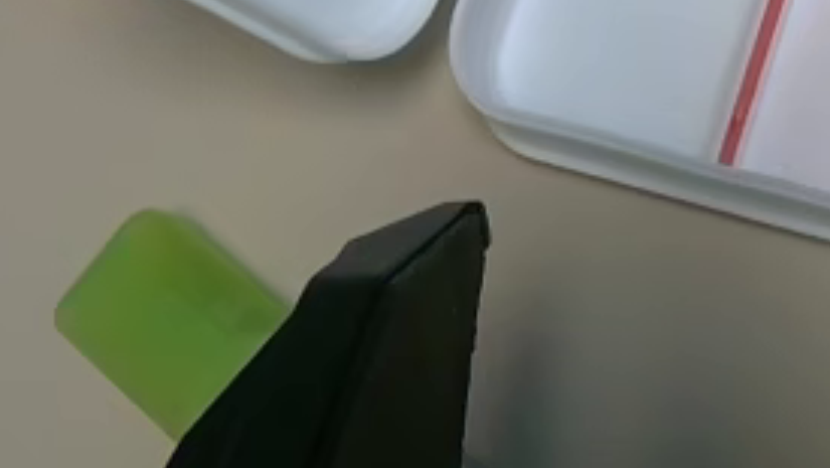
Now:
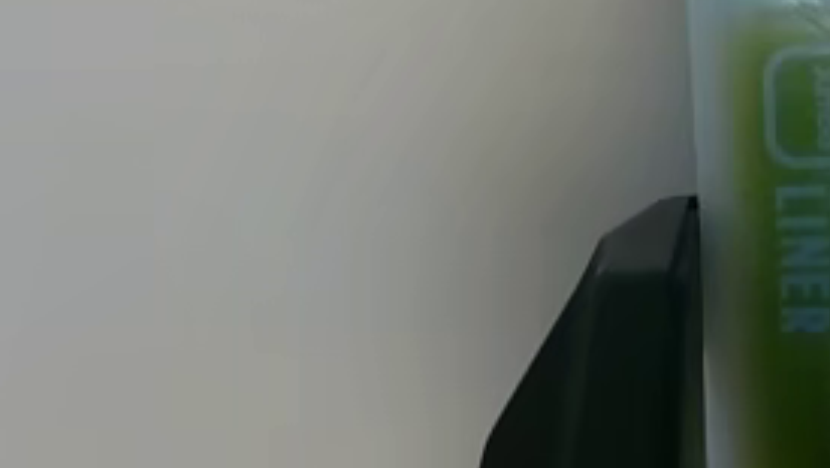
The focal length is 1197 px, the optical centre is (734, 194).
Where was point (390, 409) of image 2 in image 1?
out of view
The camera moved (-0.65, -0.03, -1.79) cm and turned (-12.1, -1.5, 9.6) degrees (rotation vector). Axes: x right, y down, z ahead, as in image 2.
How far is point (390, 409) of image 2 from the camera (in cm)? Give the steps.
Same point in image 1: out of view, so can't triangulate
Depth ≈ 20.8 cm
